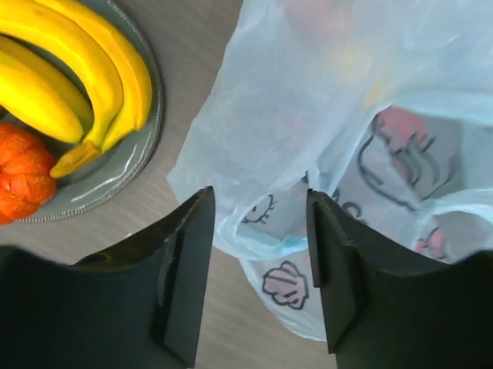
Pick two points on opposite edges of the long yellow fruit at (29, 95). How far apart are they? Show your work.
Real span ≈ 3.4 cm
Edge pixels: (16, 115), (42, 76)
Span in the image = √((42 - 16)² + (115 - 76)²) = 47 px
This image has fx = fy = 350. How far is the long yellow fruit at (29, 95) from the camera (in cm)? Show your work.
Depth = focal length · real span / span in the image = 350 · 3.4 / 47 = 25.3 cm
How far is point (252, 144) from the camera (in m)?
0.23
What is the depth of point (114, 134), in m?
0.28
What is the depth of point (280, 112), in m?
0.22
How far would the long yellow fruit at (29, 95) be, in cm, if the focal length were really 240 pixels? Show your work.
Depth = focal length · real span / span in the image = 240 · 3.4 / 47 = 17.4 cm
